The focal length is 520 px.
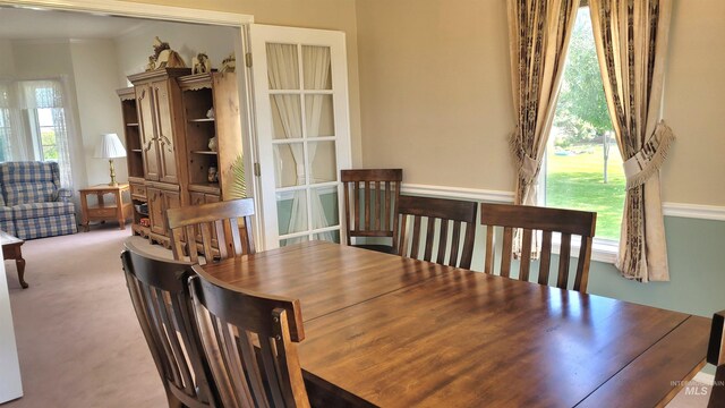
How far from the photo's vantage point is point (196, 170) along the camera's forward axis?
18.0 ft

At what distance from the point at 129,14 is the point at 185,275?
2.25 metres

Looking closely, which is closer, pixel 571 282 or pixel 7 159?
pixel 571 282

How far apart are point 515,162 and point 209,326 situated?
239cm

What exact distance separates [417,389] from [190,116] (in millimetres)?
4788

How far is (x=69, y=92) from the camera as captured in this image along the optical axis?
7.36 metres

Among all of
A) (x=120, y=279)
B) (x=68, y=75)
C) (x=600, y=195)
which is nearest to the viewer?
(x=600, y=195)

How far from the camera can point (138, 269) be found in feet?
4.69

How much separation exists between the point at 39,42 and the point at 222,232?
6.52 meters

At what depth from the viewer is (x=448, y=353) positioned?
4.38 ft

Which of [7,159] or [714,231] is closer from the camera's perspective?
[714,231]

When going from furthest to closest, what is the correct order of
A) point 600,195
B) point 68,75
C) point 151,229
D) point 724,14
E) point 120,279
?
point 68,75
point 151,229
point 120,279
point 600,195
point 724,14

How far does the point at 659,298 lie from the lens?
2662 millimetres

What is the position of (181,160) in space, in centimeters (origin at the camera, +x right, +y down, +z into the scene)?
(-185, -45, 535)

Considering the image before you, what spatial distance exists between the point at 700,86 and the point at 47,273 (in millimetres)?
5549

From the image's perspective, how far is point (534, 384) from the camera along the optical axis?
3.82 feet

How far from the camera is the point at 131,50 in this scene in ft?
23.6

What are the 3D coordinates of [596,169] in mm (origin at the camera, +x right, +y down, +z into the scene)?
(1308, -193, 2926)

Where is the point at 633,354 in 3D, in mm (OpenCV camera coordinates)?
(670, 371, 1293)

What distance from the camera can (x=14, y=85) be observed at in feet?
23.5

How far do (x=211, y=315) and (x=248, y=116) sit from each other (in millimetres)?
2582

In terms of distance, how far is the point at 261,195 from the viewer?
3611 mm

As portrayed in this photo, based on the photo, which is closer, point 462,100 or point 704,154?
point 704,154
